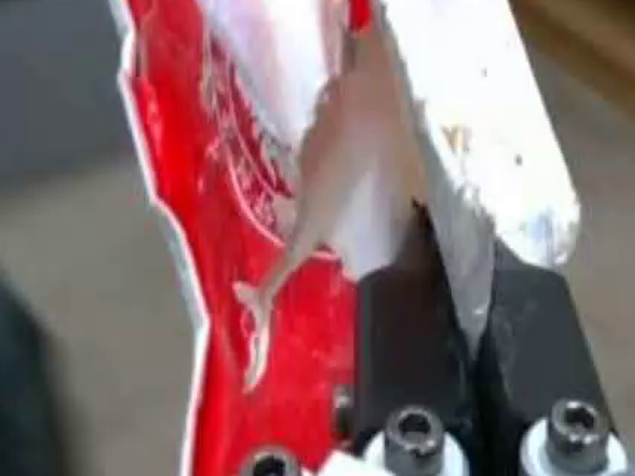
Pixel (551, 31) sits 116.5 cm from the camera.
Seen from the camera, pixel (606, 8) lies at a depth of 116.6 cm.
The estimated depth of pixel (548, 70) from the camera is 114.8 cm.
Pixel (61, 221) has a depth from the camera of 89.4 cm.
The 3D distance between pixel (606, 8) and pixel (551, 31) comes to 9.9 cm.
